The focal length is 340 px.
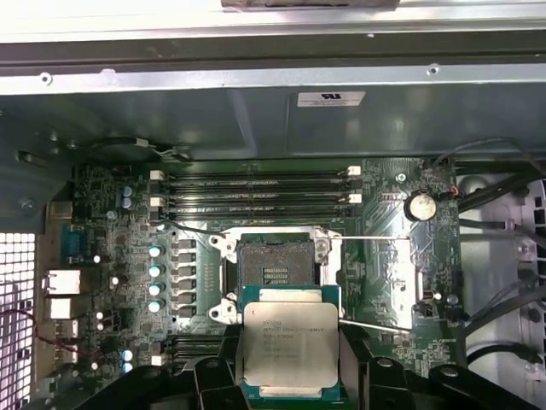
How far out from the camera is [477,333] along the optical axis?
26.7cm

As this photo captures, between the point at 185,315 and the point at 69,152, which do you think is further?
the point at 185,315

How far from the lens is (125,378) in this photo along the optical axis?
0.104 meters

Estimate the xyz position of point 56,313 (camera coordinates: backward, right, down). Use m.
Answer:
(-0.234, -0.150, 0.073)

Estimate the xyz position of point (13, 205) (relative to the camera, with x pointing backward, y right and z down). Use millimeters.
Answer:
(-194, -150, -2)

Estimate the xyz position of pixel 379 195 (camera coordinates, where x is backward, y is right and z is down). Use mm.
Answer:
(-264, 84, -11)

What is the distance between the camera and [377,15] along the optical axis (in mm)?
125

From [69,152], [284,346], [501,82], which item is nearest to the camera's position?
[501,82]

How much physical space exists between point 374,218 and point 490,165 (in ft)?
0.366

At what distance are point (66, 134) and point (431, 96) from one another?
199 millimetres

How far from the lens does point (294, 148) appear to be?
0.244 meters

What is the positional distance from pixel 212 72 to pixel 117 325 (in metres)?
0.212

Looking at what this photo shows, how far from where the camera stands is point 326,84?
0.119 meters

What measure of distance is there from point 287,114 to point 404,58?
6.8 centimetres

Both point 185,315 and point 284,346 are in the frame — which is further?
point 185,315

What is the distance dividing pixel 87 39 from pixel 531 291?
0.845 ft

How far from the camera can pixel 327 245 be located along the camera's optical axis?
0.837 ft

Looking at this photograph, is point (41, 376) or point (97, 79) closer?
point (97, 79)

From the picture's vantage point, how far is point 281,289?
0.521 ft

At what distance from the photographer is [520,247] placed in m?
0.270

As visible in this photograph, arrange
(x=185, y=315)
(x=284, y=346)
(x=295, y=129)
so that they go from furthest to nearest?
1. (x=185, y=315)
2. (x=295, y=129)
3. (x=284, y=346)

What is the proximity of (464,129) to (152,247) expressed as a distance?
0.227 meters

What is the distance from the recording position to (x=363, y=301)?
258 mm
